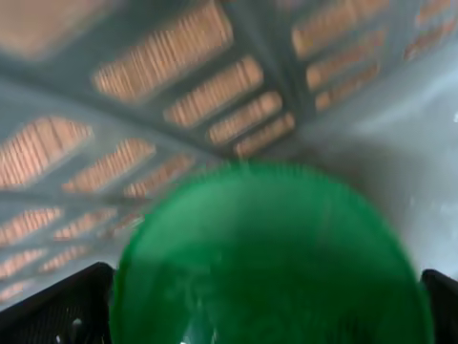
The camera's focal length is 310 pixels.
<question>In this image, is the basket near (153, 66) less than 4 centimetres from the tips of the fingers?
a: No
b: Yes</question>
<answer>a: No</answer>
